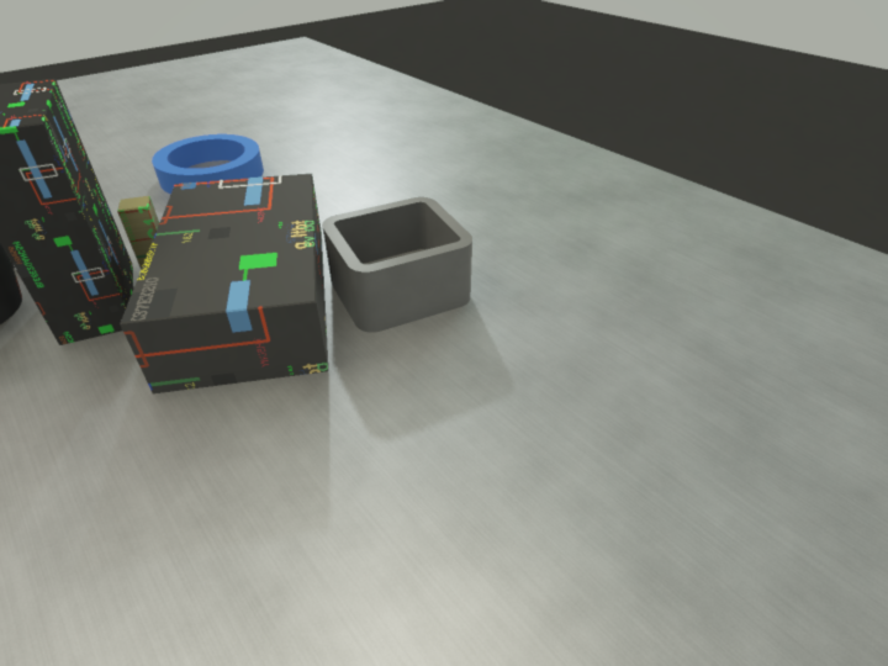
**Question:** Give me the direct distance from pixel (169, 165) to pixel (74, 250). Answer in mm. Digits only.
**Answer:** 234

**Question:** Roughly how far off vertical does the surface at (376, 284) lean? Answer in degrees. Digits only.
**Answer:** 0

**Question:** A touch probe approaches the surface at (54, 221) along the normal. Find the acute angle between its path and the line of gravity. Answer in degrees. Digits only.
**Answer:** 90

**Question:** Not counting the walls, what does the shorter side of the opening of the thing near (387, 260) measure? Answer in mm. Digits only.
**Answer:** 66

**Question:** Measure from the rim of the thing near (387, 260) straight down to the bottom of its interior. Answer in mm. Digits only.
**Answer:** 42

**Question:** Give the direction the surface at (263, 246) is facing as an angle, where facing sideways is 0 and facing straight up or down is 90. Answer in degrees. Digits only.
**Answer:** 90

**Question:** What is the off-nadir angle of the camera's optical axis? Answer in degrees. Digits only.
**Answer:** 50

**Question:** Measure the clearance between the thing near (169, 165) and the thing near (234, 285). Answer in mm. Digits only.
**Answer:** 92

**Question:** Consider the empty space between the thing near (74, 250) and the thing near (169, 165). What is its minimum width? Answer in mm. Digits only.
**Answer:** 119

